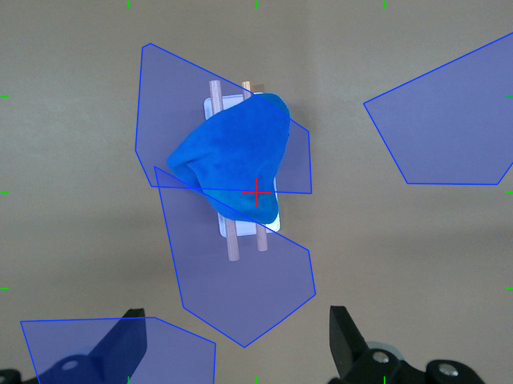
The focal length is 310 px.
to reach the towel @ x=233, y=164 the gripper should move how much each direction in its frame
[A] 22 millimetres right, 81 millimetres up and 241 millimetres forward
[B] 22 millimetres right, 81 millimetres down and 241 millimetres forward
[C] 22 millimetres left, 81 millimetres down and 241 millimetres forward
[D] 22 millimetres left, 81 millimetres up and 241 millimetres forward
D
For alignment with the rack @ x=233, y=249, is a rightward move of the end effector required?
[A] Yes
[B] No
B
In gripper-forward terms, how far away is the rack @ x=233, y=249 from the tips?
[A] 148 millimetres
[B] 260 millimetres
B
